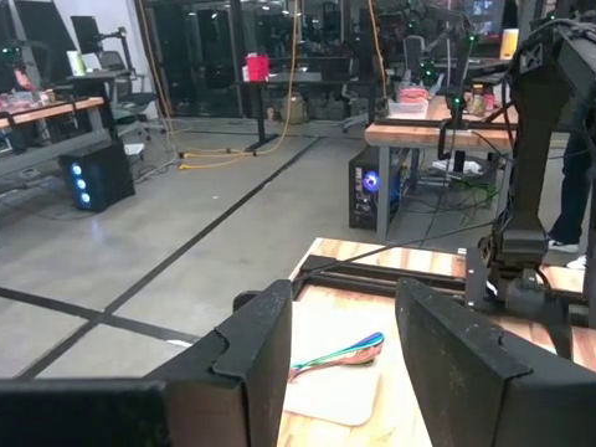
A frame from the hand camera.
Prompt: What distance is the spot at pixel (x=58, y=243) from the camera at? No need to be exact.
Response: It's about 3.0 meters away.

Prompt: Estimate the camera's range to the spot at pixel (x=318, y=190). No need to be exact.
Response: About 3.7 meters from the camera.

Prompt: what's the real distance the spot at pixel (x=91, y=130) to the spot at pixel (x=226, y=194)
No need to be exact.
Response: They're about 1.4 meters apart.

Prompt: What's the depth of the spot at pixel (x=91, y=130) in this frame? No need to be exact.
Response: Maybe 3.8 meters.

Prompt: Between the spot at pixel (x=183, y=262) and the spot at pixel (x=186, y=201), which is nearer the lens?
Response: The spot at pixel (x=183, y=262) is closest.

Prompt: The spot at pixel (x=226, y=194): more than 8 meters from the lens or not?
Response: No

